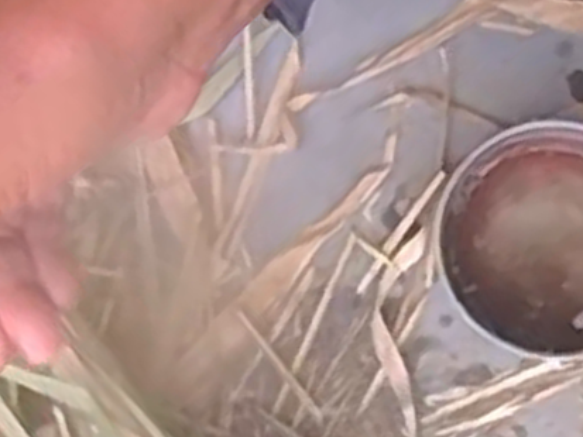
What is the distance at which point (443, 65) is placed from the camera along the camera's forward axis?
0.836 metres

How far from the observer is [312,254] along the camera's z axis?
84.2 centimetres

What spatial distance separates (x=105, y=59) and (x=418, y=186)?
22.16 inches

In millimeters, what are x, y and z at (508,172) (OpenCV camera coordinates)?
(159, -33, 799)

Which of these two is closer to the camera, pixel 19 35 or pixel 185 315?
pixel 19 35

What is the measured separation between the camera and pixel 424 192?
2.725 ft

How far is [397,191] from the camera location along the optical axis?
2.763ft

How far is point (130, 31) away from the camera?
0.301 m

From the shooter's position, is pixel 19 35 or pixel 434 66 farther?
pixel 434 66

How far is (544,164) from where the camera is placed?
31.37 inches

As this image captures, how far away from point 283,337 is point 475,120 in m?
0.220

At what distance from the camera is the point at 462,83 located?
2.739 ft

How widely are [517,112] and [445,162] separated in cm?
6.8

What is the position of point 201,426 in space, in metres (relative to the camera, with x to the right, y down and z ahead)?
(-0.066, 0.153, 0.833)

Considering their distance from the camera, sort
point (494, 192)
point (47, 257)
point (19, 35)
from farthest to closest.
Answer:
1. point (494, 192)
2. point (47, 257)
3. point (19, 35)

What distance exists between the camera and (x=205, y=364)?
0.830 meters

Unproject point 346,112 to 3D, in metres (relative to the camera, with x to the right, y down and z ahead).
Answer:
(0.042, -0.082, 0.843)

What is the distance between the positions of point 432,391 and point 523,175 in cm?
17.2

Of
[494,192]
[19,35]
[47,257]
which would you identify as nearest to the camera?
[19,35]

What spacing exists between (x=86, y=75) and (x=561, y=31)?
60.5cm

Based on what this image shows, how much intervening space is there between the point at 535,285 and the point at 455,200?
0.275 ft

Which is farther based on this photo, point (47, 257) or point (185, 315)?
point (185, 315)

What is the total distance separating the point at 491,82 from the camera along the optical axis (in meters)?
0.835
